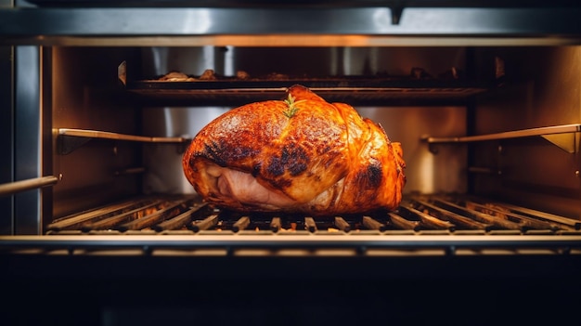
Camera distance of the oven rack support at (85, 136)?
Maybe 49.0 centimeters.

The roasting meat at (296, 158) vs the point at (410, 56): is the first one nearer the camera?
yes

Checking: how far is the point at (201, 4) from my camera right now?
Somewhere near 37.2 centimeters.

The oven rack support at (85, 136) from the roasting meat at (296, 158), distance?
That's roughly 21.0 centimeters.

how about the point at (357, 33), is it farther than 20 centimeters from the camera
yes

